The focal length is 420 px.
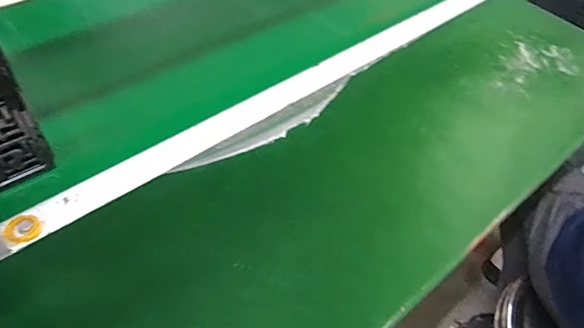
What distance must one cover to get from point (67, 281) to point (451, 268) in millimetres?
402

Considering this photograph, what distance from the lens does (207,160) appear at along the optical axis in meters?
0.53

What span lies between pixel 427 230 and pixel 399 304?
0.341 feet

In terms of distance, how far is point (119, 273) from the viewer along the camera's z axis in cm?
42.5

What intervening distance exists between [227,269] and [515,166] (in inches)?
15.23

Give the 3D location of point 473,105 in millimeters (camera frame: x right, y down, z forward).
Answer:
(263, -82, 637)

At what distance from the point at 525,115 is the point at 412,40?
216 mm

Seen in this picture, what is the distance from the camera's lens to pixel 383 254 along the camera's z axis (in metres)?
0.47

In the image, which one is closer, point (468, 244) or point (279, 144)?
point (468, 244)

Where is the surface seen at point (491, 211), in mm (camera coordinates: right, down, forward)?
(236, 58, 510)

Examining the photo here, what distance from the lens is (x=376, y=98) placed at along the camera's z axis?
62.2cm

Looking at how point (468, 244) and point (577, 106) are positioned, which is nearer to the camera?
point (468, 244)

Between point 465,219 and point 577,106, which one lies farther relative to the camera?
point 577,106

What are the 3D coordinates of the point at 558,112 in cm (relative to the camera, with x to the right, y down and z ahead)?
(38.9, -7.4, 64.7)

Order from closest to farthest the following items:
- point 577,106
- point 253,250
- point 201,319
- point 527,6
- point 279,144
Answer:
1. point 201,319
2. point 253,250
3. point 279,144
4. point 577,106
5. point 527,6

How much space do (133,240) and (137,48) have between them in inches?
14.75

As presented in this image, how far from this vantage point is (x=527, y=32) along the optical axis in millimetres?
776

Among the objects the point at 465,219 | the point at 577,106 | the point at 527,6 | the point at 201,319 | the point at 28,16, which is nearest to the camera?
the point at 201,319

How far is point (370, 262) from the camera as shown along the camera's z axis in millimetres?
461

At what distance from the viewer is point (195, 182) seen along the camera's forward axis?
49.9cm

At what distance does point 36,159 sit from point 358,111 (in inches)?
16.18

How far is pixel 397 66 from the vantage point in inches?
26.80

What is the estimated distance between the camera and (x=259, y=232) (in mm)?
469
